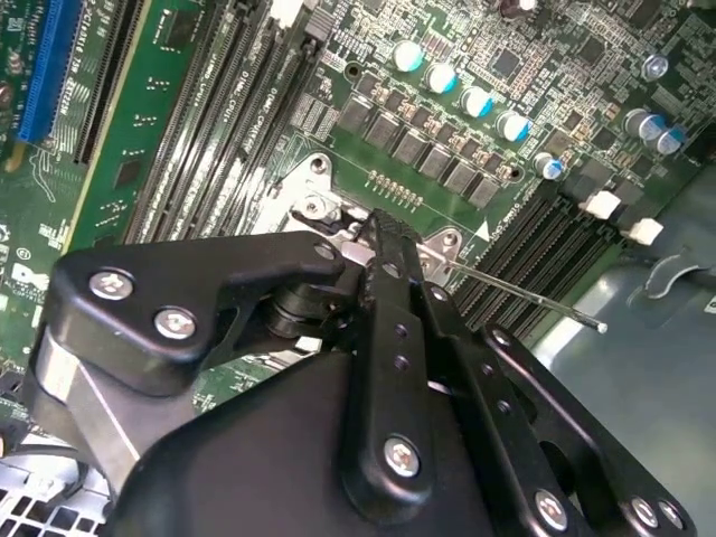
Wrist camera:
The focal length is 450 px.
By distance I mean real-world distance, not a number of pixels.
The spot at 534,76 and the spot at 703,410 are 4.4 inches apart.
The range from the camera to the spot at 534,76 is 5.5 inches.
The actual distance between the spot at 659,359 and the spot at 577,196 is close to 2.4 inches.
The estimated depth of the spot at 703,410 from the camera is 5.0 inches.
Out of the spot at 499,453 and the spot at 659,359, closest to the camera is the spot at 499,453.
